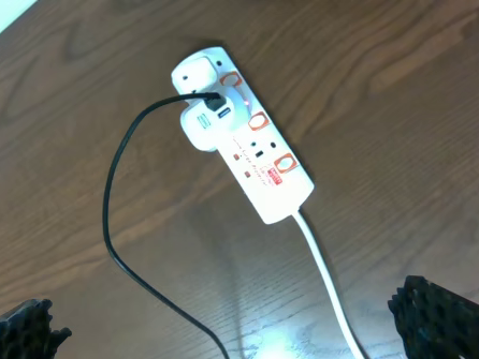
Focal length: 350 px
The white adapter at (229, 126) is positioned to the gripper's right.
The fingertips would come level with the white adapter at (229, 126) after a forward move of 27.6 centimetres.
